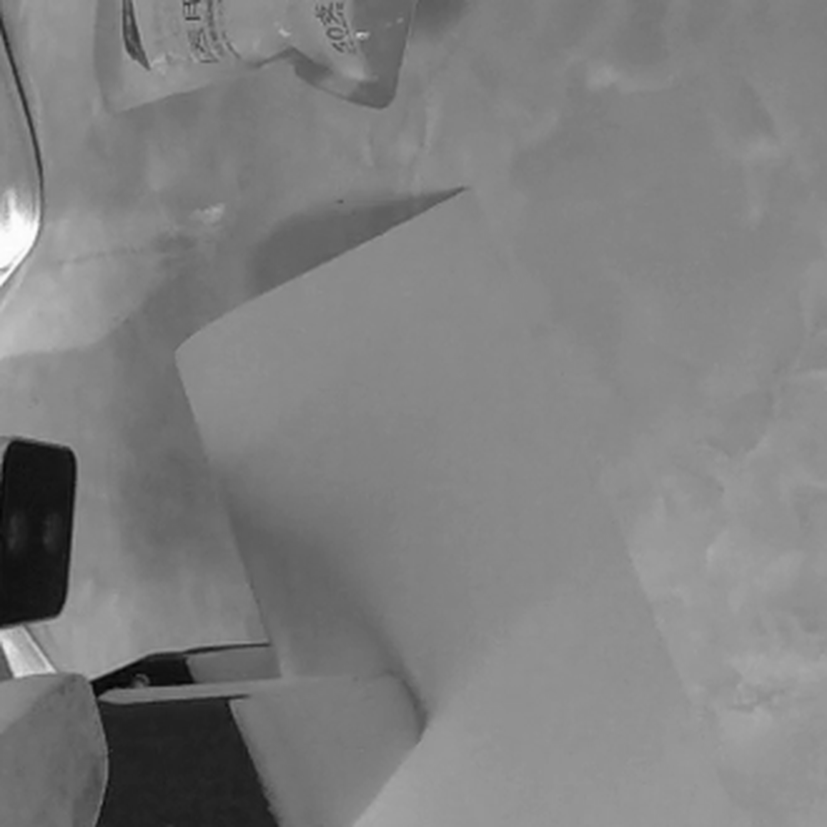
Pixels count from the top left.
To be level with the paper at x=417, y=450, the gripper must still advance five inches.
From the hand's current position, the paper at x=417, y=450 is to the left.
